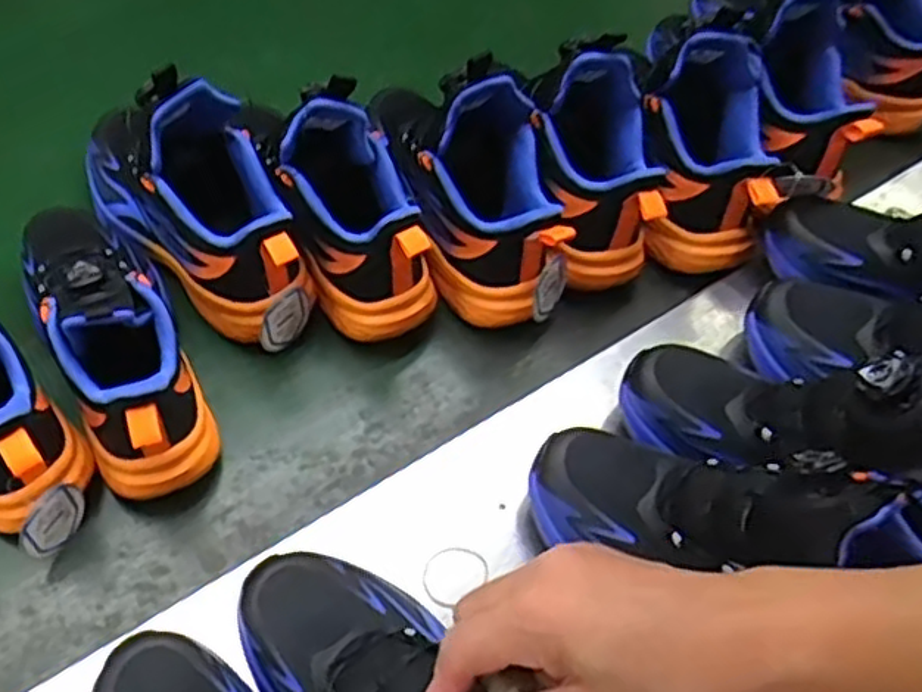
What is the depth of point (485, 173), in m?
0.587
